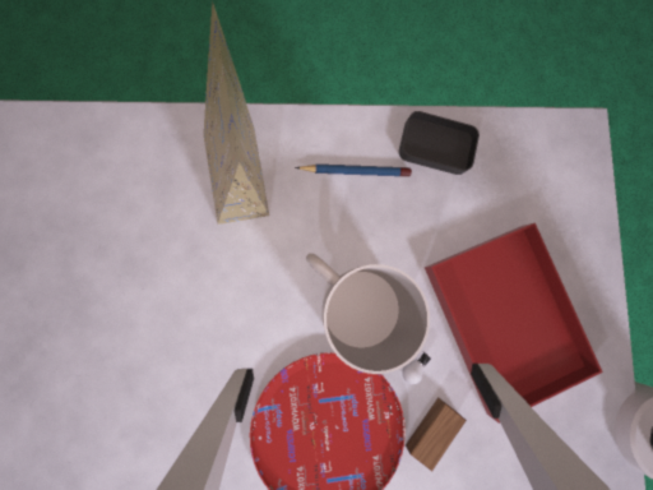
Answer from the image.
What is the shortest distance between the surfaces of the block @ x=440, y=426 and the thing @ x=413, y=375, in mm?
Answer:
30
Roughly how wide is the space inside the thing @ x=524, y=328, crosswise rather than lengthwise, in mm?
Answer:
117
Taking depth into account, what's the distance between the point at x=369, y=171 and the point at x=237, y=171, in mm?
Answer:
187
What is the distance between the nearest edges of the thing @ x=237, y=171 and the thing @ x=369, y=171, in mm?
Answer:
35
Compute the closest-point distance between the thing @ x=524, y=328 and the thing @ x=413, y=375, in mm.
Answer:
34
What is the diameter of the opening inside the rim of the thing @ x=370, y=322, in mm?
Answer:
84
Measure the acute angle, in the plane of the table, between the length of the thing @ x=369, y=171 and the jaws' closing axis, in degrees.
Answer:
3
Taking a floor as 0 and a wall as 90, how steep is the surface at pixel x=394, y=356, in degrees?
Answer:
89
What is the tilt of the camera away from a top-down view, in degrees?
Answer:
6
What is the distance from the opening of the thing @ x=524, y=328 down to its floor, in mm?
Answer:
19
